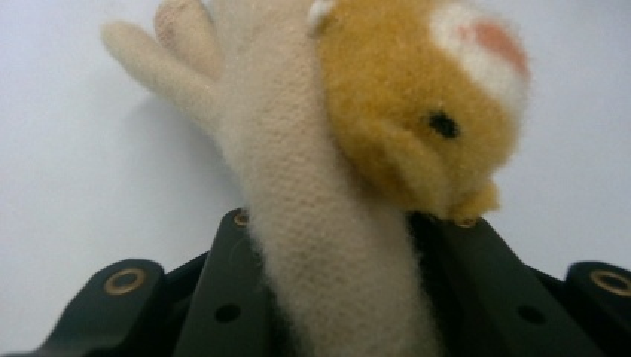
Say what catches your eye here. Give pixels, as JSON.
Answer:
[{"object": "glove", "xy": [298, 162]}]

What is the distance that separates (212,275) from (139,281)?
14 mm

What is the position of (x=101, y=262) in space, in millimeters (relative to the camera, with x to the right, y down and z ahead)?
(-75, 29, 112)

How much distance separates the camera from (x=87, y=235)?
11.4 centimetres

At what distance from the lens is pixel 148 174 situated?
0.122m

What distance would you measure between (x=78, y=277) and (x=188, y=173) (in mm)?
51

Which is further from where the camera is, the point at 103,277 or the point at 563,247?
the point at 563,247

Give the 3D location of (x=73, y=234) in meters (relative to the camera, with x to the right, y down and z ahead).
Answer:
(-0.086, 0.020, 0.114)

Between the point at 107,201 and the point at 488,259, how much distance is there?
12.4cm

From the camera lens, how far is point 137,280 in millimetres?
62

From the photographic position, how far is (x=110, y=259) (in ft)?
0.369

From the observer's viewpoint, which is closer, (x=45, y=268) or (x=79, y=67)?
(x=45, y=268)

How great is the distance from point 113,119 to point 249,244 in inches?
3.68

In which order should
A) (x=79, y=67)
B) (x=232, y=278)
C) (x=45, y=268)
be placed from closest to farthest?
(x=232, y=278)
(x=45, y=268)
(x=79, y=67)

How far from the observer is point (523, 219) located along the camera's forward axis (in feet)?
0.391

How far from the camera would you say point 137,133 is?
0.414 ft

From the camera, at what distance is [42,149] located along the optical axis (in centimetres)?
12.3

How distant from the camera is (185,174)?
0.122 metres
